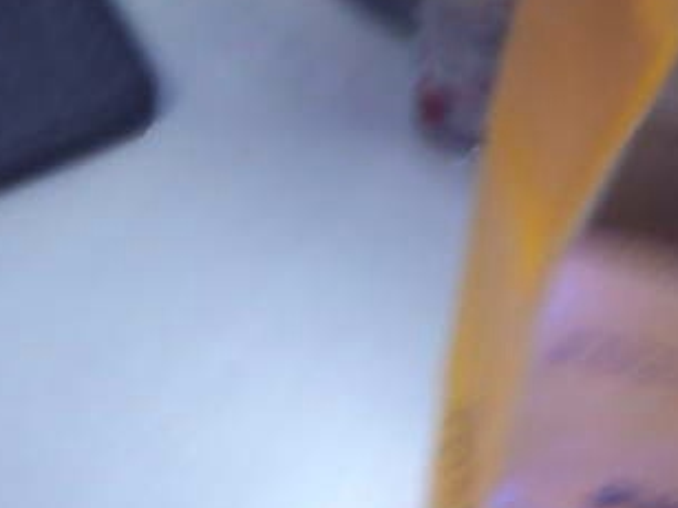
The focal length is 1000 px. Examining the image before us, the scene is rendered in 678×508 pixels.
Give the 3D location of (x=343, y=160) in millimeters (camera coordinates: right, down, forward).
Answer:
(2, -48, 511)

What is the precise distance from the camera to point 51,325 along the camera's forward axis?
17.77 inches

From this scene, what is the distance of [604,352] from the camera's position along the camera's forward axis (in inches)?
5.68

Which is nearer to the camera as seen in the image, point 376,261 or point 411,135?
point 376,261

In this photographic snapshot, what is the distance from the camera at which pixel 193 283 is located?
466 mm

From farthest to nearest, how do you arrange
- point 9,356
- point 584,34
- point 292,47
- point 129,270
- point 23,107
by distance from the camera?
point 292,47
point 23,107
point 129,270
point 9,356
point 584,34

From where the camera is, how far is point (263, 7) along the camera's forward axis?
0.582 m

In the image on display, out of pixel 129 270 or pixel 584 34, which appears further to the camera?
pixel 129 270

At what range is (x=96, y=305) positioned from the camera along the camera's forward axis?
458 mm

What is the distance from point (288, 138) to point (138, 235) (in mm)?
96

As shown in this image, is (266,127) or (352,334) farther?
(266,127)

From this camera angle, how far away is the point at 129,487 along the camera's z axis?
16.01 inches

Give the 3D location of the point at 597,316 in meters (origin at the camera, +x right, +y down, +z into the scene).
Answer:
(0.034, 0.008, 0.139)

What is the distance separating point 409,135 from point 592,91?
366 millimetres

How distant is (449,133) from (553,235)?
0.370 meters

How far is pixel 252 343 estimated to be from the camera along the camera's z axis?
0.447 metres

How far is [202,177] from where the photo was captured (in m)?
0.504

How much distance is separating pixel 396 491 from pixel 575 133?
27.6 centimetres

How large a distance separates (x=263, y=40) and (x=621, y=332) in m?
0.453

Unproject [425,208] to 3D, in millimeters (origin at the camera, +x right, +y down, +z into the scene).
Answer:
(42, -22, 492)

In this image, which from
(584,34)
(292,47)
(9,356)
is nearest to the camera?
(584,34)

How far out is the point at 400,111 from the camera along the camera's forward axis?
0.531 meters

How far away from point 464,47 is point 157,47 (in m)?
0.186
